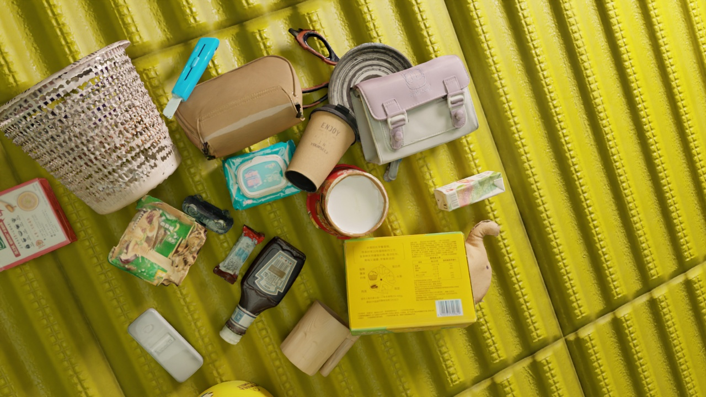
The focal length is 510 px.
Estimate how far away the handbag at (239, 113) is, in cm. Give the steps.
Edges: (183, 130), (299, 80)
True span ≈ 20.4 cm
Span in pixels = sqrt((299 - 183)^2 + (130 - 80)^2) = 126 px
Distance = focal length * true span / span in pixels = 510 * 20.4 / 126 = 82.6 cm
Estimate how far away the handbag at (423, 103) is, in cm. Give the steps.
Edges: (359, 128), (470, 93)
True span ≈ 20.3 cm
Span in pixels = sqrt((470 - 359)^2 + (128 - 93)^2) = 116 px
Distance = focal length * true span / span in pixels = 510 * 20.3 / 116 = 89.2 cm
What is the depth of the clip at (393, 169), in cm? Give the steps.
Edges: (394, 160), (388, 182)
True span ≈ 4.2 cm
Span in pixels = sqrt((394 - 388)^2 + (182 - 160)^2) = 23 px
Distance = focal length * true span / span in pixels = 510 * 4.2 / 23 = 93.1 cm
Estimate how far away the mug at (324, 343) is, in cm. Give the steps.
Edges: (338, 315), (296, 367)
True span ≈ 11.8 cm
Span in pixels = sqrt((338 - 296)^2 + (367 - 315)^2) = 67 px
Distance = focal length * true span / span in pixels = 510 * 11.8 / 67 = 89.8 cm
